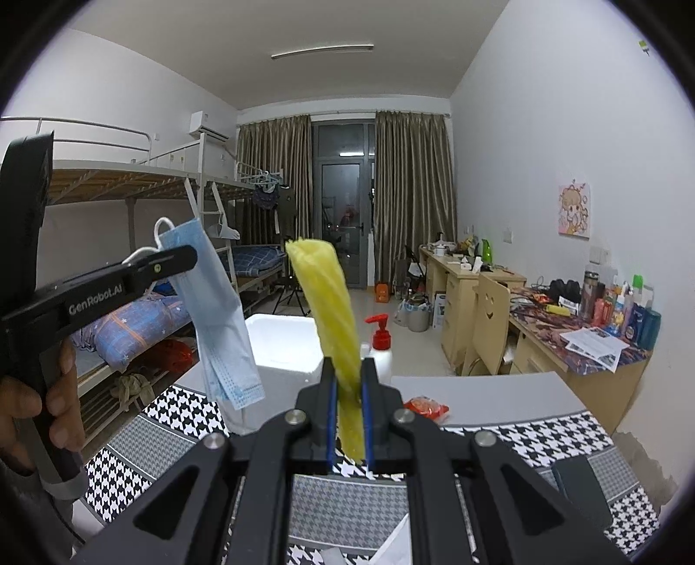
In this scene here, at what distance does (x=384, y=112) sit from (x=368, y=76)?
660 millimetres

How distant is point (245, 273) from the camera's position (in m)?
3.01

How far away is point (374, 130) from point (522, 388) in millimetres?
4013

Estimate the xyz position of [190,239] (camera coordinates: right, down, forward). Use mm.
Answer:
(-116, -42, 169)

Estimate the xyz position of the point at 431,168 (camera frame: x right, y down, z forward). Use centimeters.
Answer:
(119.2, -182.7, 337.0)

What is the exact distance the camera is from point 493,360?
106.2 cm

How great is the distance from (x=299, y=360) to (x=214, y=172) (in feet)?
12.37

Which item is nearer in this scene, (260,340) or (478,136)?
(260,340)

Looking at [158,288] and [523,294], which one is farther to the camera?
[158,288]

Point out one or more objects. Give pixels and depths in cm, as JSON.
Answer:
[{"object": "houndstooth-patterned tablecloth", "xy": [174, 413], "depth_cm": 40.2}]

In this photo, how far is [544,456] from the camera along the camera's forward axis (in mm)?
286

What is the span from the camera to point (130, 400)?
1157 millimetres

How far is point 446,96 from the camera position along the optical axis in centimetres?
298.9

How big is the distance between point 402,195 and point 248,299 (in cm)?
250.5

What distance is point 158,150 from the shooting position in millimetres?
2074

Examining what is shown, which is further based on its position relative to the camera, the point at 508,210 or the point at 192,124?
the point at 192,124

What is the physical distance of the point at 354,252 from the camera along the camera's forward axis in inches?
157.89

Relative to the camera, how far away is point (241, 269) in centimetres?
306.0
